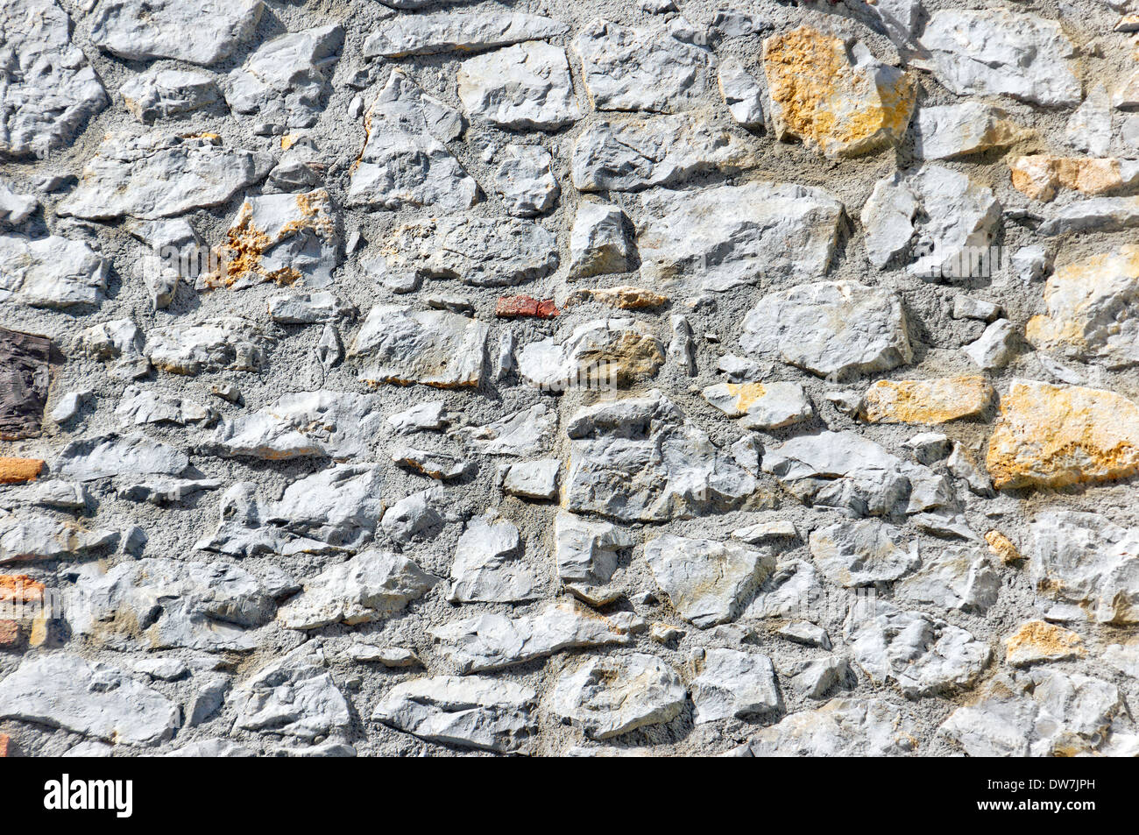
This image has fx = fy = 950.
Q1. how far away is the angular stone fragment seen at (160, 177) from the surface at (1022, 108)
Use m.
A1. around 1.36 m

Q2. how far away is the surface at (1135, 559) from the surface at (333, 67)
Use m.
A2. around 1.43 m

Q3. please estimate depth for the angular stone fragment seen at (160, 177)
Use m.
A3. around 1.56 m

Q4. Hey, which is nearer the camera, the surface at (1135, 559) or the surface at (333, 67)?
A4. the surface at (1135, 559)

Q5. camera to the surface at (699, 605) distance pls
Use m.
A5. around 1.35 m

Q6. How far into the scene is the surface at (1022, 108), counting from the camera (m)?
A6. around 1.43 m

